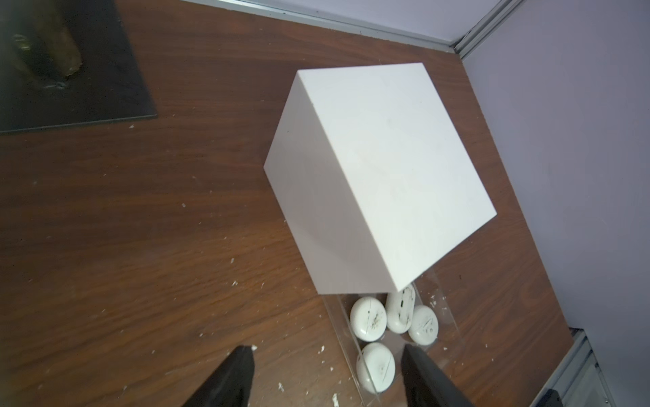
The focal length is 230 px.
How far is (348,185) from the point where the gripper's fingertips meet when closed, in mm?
103

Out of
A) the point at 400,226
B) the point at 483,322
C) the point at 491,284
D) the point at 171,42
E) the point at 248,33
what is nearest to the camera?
the point at 400,226

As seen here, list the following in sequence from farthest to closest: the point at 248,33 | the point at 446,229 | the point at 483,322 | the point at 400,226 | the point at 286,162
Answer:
the point at 483,322 > the point at 248,33 > the point at 286,162 > the point at 446,229 > the point at 400,226

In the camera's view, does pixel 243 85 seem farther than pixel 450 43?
No

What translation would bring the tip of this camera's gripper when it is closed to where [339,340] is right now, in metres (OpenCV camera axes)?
(0.018, 0.093, 0.190)

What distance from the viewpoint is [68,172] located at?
215mm

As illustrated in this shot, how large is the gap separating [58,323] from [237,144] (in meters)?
0.226

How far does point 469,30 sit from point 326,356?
2.584 feet

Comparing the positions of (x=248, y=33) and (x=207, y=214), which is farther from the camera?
(x=248, y=33)

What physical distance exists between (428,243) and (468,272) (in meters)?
0.309

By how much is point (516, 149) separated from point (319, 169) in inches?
25.04

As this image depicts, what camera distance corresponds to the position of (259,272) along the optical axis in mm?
265

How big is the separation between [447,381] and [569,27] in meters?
0.753

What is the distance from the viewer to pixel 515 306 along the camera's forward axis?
458 mm

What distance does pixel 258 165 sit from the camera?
0.296 meters

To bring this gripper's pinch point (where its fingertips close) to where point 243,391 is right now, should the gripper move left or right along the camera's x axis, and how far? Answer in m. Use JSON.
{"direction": "left", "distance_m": 0.030}

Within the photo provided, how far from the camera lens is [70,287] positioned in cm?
19.7

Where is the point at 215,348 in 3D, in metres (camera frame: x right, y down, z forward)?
(-0.111, 0.123, 0.230)

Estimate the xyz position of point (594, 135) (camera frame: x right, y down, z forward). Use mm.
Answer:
(561, -163, 472)

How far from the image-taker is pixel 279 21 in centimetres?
37.3

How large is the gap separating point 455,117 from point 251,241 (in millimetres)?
538

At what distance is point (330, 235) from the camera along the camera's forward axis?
21.6 cm

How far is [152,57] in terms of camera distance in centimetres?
27.2

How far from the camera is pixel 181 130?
26.7cm

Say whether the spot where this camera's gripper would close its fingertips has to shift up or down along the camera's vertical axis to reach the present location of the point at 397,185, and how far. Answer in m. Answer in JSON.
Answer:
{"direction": "up", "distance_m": 0.075}

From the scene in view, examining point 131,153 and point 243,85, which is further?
point 243,85

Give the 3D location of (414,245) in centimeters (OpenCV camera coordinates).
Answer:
(7.0, 2.0, 17.6)
